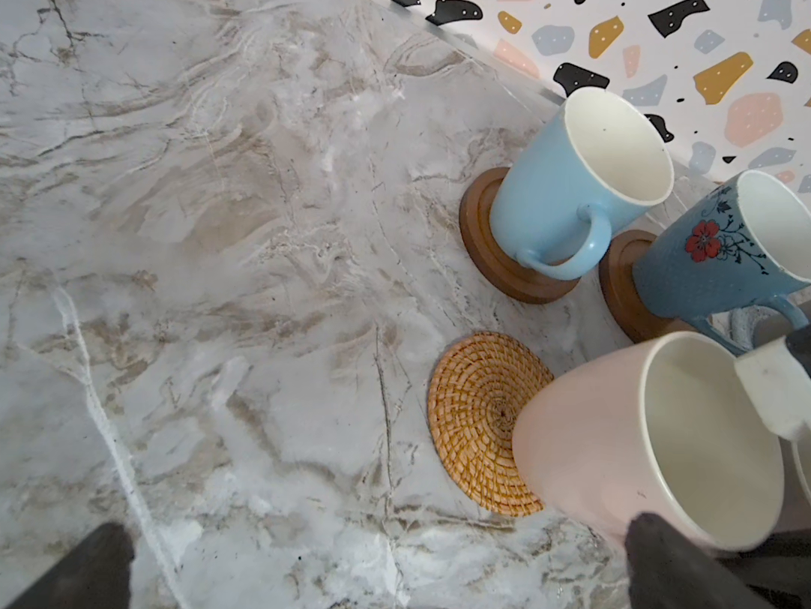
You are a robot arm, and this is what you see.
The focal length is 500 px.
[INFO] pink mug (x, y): (x=584, y=453)
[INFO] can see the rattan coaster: YES.
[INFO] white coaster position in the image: No white coaster in view.
